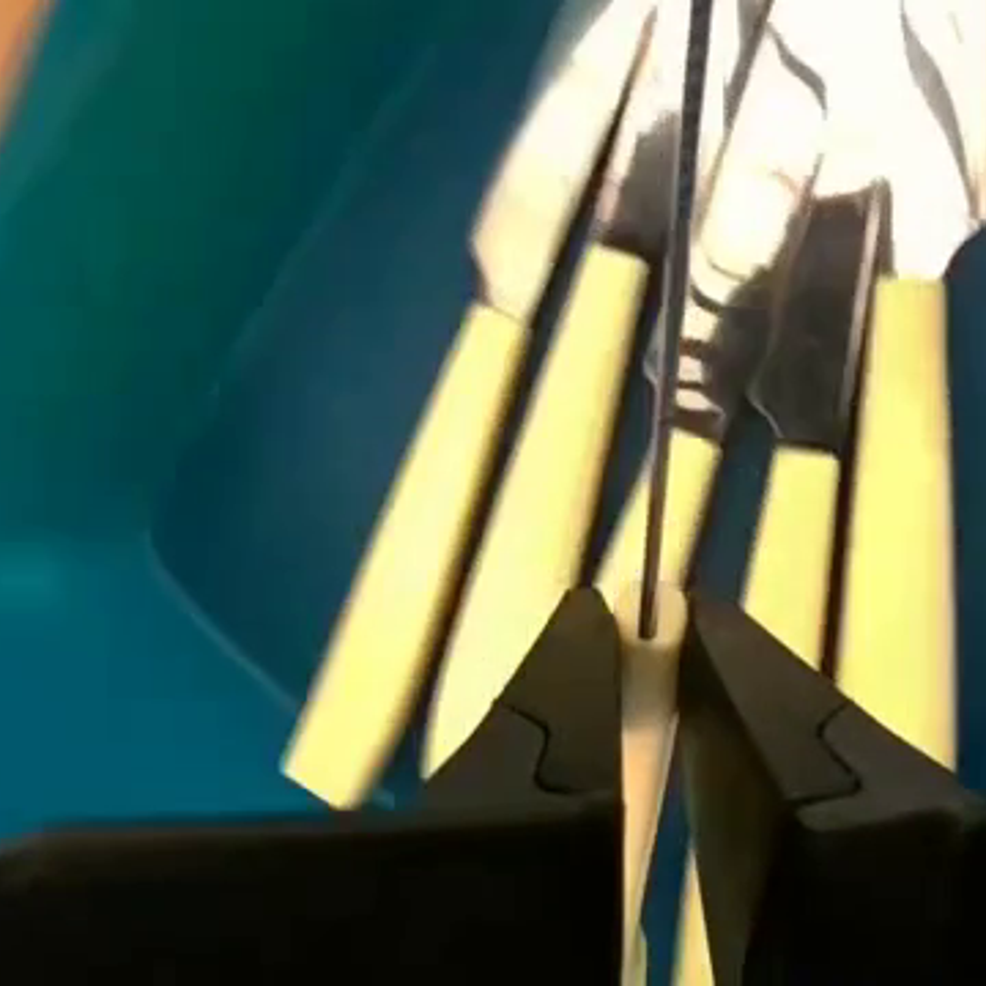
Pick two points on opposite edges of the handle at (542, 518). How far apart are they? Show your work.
Actual size ≈ 1.7 cm
Edge pixels: (497, 503), (588, 533)
Apparent size = √((588 − 497)² + (533 − 503)²) = 96 px
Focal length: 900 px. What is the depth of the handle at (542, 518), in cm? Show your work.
Depth = focal length × actual size ÷ apparent size = 900 × 1.7 ÷ 96 = 15.9 cm
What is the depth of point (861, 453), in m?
0.143
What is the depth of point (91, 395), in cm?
16.9
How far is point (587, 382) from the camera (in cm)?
15.3
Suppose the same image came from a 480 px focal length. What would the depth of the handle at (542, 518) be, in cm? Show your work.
Depth = focal length × actual size ÷ apparent size = 480 × 1.7 ÷ 96 = 8.5 cm
